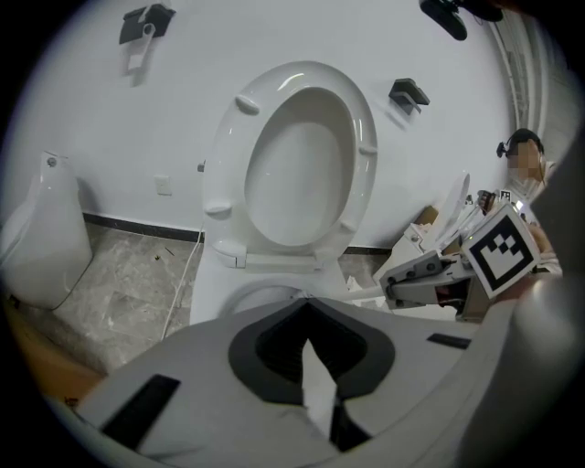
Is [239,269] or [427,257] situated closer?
[427,257]

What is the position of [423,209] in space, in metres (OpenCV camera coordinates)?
(1.027, -0.173, 0.946)

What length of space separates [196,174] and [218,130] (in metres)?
0.450

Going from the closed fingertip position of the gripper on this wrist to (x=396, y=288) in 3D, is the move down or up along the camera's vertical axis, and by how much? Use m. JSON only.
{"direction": "down", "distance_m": 0.032}

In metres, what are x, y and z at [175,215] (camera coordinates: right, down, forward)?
(-0.668, -0.078, 0.565)

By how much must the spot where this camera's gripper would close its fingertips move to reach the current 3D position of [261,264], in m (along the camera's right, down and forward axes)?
(-0.099, 0.024, 0.185)

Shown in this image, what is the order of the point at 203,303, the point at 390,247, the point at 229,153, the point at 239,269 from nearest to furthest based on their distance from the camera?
1. the point at 229,153
2. the point at 203,303
3. the point at 239,269
4. the point at 390,247

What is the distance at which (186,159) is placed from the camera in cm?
42.7

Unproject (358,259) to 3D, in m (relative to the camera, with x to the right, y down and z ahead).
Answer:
(0.464, 0.243, 1.088)

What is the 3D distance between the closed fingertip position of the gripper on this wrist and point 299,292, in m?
0.294

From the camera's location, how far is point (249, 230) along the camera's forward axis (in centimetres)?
26.1

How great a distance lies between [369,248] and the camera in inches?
43.88

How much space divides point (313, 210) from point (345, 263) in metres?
0.795

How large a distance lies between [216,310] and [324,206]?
0.324 metres

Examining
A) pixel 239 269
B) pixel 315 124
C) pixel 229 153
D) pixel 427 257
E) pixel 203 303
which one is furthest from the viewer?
pixel 239 269

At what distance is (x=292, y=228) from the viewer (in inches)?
13.15

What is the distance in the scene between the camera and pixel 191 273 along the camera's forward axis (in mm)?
553

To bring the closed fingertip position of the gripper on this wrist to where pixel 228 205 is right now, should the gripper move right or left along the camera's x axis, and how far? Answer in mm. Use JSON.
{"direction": "left", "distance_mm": 141}

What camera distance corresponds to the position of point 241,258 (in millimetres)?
277

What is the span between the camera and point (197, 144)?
40.8cm

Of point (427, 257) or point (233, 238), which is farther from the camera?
point (233, 238)

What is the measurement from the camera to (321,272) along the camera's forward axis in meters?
0.372

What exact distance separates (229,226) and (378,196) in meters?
0.830

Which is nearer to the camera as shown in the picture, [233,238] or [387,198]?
[233,238]

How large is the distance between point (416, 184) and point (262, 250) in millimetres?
1038

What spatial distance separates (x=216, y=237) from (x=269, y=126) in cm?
22.9

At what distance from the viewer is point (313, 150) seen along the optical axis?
27.3 centimetres
